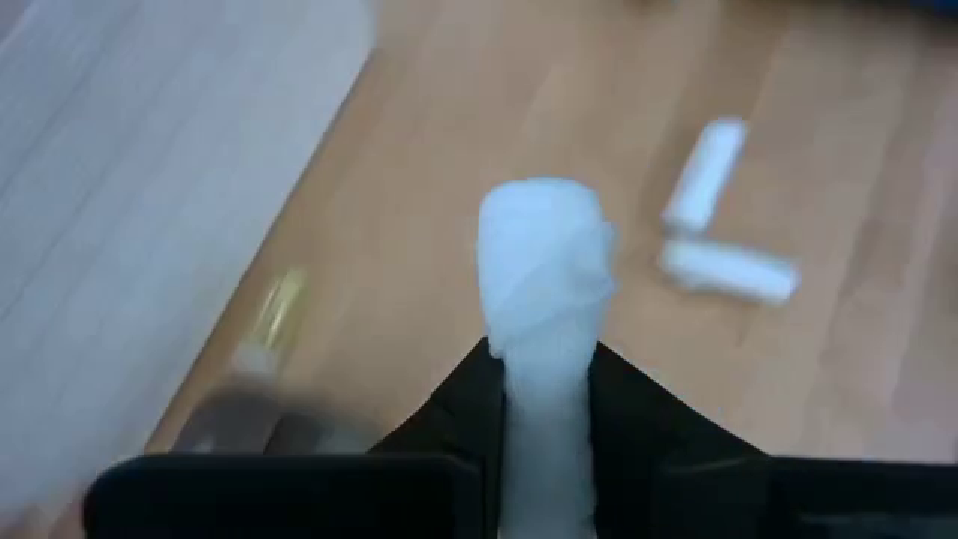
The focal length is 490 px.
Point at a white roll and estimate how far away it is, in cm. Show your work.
Location: (710, 165)
Edge pixels: (686, 165), (724, 183)
Apparent span = √((724 - 686)² + (183 - 165)²) = 42 px
True span ≈ 2.9 cm
Distance = focal length · true span / apparent span = 490 · 2.9 / 42 = 33.8 cm
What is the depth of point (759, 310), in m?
0.343
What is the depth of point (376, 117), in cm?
34.3
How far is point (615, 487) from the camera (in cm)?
7.0
